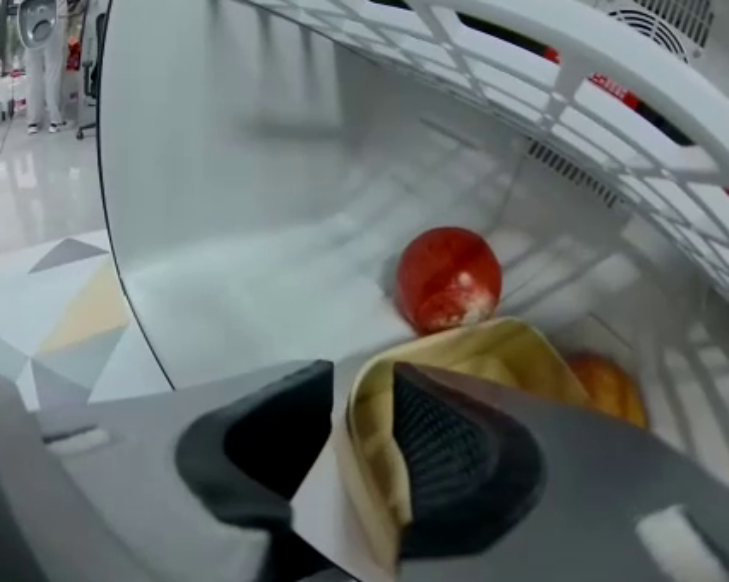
Tell me the distance from the viewpoint to the spot at <577, 278>. Roughly is fine. Write numbers in words.
=> seventeen centimetres
what depth is the spot at <344, 243> at
Roughly is fine. Write numbers in words.
=> twenty-five centimetres
How much further from the camera does the spot at <543, 264> appear to be than the spot at <136, 125>? Roughly is fine. Write numbers in words.
=> nine centimetres
How far away does the spot at <250, 53> sit from the point where this was shot? Roughly is fine. Write numbers in words.
=> eleven centimetres
Estimate how far from the lens the spot at <401, 317> is. Roughly is fine. Write numbers in words.
=> twenty-two centimetres
Looking at this photo, what's the depth of the spot at <380, 189>? Roughly is fine. Write numbers in words.
=> twenty-four centimetres
